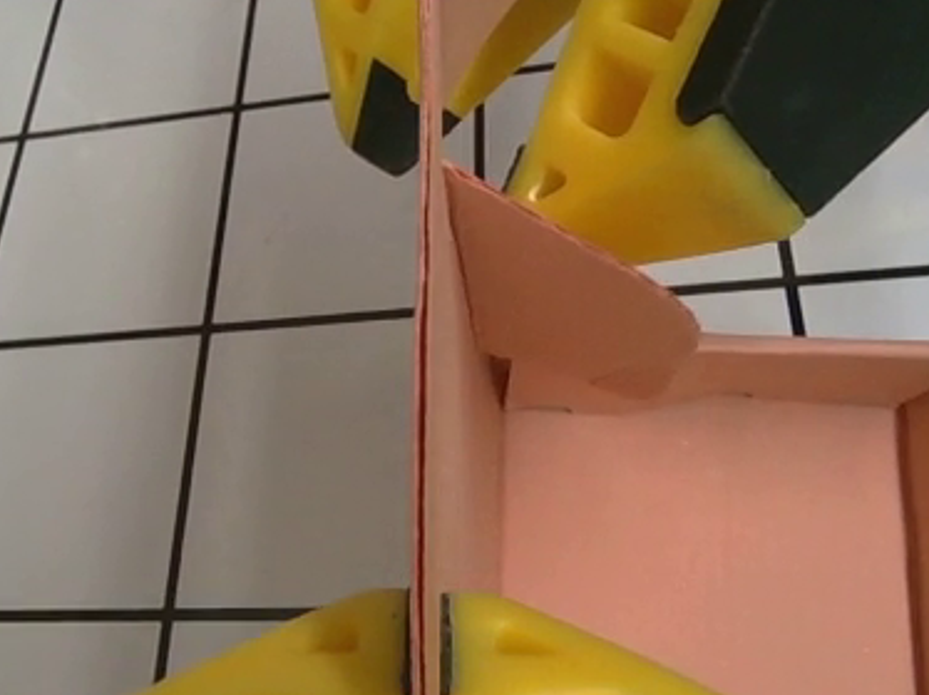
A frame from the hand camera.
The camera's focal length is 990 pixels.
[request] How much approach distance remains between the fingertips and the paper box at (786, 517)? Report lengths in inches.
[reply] 4.6 in more.
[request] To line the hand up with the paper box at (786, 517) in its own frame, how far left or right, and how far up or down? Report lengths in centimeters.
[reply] The sideways and vertical offset from the gripper's axis to the paper box at (786, 517) is 8.6 cm to the right and 8.0 cm down.
